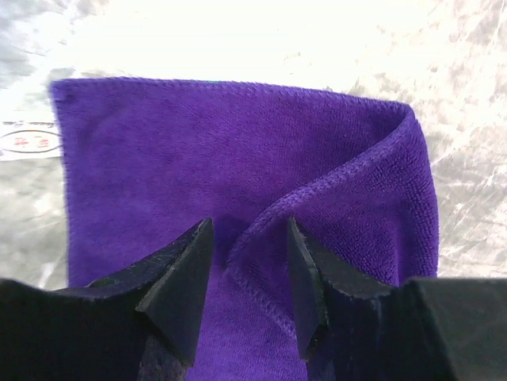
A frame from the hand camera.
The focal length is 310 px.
Q1. How far must the jaws travel forward to reach the level of the white tag?
A1. Approx. 4.1 cm

Q2. How far does the arm still need to advance before the fingertips are even with the purple cloth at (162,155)?
A2. Approx. 2.9 cm

Q3. I need to center on the white tag. Shift left or right?
A3. Left

Q4. Where does the purple cloth sit laterally compared with the fingertips?
A4. 4.3 cm to the left

